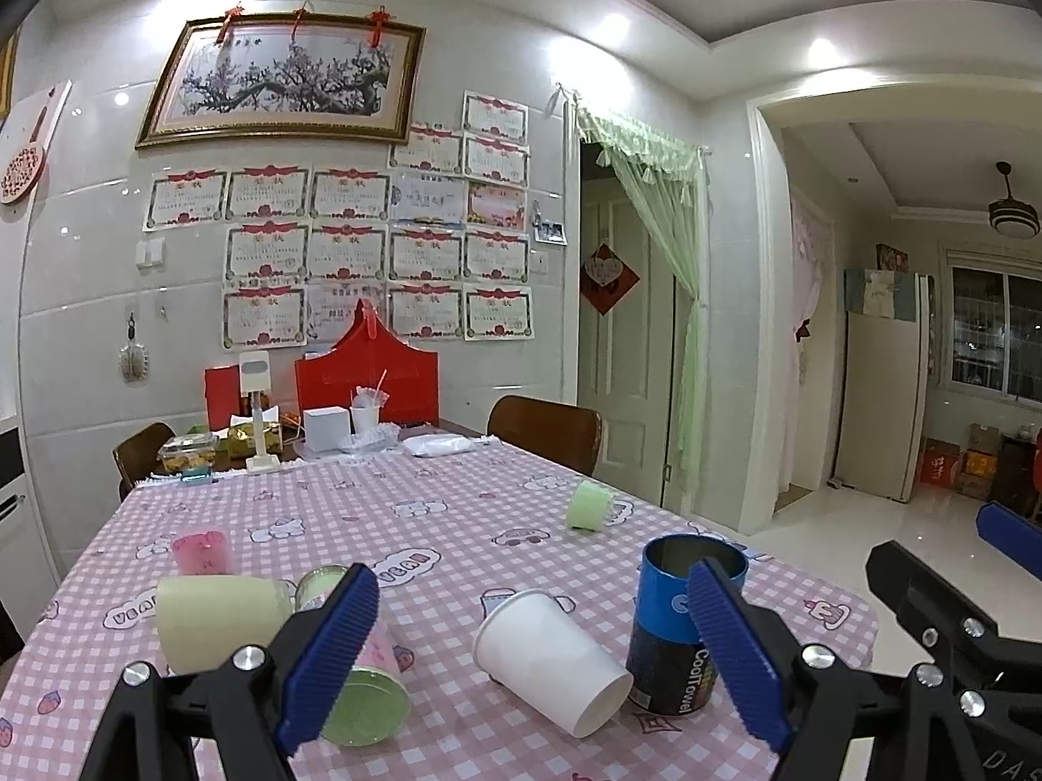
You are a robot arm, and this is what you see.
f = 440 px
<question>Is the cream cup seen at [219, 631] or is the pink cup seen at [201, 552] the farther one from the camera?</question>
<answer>The pink cup.</answer>
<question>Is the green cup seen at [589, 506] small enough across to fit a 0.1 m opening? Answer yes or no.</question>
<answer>Yes.</answer>
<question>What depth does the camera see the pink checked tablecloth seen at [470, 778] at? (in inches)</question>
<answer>7.8 in.</answer>
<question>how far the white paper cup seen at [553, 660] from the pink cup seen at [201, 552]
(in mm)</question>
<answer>313 mm.</answer>
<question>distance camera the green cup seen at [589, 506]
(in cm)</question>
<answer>52.8 cm.</answer>
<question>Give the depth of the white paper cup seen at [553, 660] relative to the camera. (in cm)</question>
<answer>23.6 cm.</answer>
